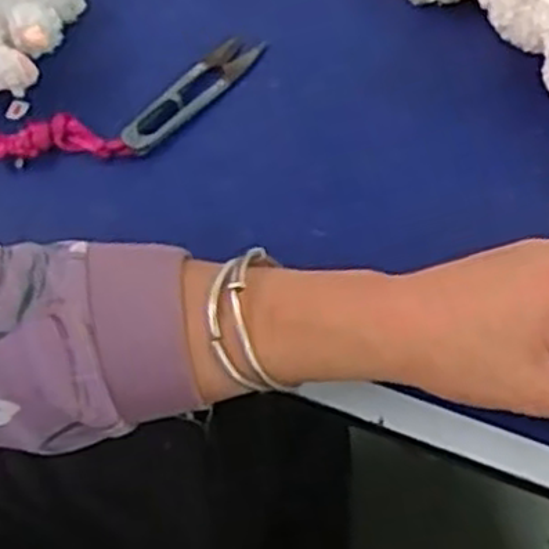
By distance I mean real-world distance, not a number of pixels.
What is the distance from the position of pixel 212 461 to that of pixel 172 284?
0.224 meters

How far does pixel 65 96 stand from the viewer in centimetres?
54.1

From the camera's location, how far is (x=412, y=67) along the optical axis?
1.792ft

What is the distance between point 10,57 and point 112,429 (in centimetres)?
20.9

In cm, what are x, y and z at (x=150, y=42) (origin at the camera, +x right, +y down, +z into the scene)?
(-7.2, -13.6, 55.9)

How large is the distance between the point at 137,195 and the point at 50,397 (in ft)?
0.459

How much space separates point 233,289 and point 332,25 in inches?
8.27

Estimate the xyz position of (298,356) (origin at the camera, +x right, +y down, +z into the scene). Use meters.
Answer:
(0.011, 0.037, 0.420)

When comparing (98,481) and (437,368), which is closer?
(437,368)

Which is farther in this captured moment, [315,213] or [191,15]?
[191,15]

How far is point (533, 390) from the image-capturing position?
1.329 feet

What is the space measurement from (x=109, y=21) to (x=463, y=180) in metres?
0.232

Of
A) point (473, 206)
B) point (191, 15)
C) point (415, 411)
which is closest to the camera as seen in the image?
point (415, 411)

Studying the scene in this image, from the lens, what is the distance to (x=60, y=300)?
423 millimetres

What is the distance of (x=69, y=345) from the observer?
42.0cm

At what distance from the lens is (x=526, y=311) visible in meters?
0.395

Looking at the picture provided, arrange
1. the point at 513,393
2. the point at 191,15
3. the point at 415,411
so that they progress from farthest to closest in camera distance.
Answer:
the point at 191,15
the point at 415,411
the point at 513,393

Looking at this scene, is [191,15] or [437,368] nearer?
[437,368]

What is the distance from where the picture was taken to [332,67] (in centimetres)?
54.8

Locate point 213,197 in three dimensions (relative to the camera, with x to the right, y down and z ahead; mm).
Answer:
(-33, -42, 515)

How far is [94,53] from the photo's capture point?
1.841ft

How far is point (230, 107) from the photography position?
1.773 ft

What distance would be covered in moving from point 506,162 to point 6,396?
28.5cm
